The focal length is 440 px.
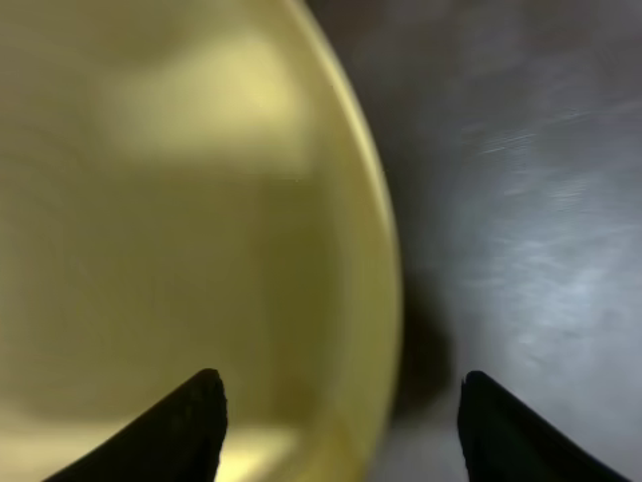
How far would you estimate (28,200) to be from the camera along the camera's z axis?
10.7cm

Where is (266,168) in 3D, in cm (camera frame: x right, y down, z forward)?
(-1.2, -1.6, 9.7)

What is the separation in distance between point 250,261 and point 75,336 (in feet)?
0.170

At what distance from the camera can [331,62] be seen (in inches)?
3.51

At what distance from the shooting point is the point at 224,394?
10.1cm

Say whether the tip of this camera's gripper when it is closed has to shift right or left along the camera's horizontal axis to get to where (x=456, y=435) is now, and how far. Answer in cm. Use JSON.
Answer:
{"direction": "right", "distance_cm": 3.2}

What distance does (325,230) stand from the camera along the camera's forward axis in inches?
3.88

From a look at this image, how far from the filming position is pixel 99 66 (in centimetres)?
9.7

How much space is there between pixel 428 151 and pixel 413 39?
0.023 meters

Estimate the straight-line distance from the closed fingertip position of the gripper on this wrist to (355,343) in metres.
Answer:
0.014

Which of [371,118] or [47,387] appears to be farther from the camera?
[47,387]

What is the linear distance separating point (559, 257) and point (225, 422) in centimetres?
8.5

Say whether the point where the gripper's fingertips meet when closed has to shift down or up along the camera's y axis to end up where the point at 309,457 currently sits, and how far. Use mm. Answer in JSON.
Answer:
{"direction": "down", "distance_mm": 22}

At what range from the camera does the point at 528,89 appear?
0.086 meters

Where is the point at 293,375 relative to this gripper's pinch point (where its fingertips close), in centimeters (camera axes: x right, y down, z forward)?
(-0.9, -0.1, 1.3)

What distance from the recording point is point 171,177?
0.331 feet

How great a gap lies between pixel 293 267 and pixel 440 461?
6.3cm

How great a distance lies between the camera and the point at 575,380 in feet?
0.327

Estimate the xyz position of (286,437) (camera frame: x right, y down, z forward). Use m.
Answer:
(-0.009, 0.050, 0.111)

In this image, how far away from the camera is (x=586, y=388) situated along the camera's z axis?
100mm

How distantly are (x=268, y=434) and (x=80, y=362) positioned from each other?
0.172 feet

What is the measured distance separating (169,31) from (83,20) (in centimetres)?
1.9

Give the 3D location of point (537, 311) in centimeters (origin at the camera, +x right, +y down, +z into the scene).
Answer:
(4.9, 1.6, 9.7)

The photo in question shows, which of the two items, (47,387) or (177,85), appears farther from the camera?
(47,387)
